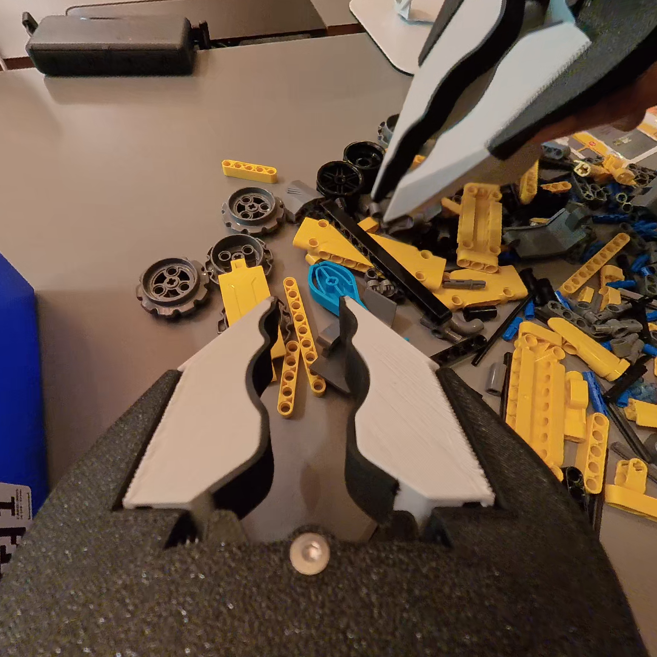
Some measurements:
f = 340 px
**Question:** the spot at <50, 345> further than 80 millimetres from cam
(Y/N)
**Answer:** Y

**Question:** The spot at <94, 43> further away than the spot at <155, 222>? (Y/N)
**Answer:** Y

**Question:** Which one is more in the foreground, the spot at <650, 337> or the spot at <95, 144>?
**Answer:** The spot at <650, 337> is closest.

